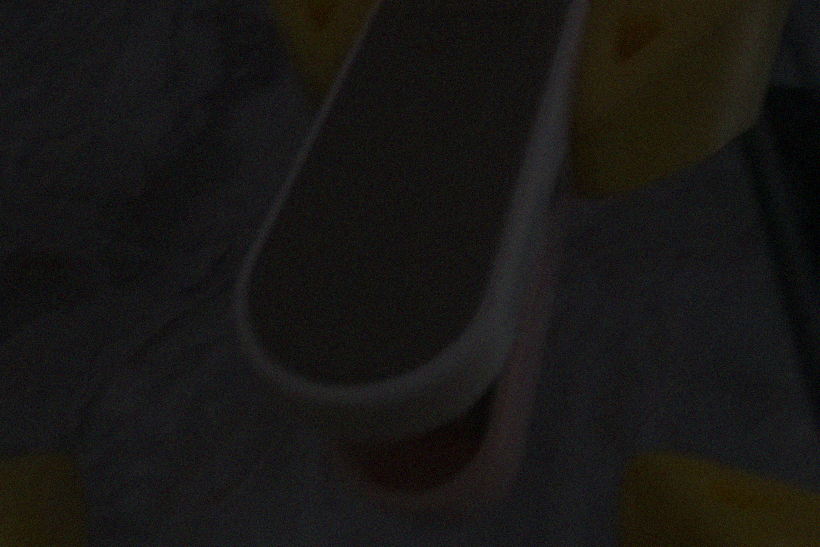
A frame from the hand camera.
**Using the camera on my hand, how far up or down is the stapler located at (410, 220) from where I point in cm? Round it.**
Up 3 cm

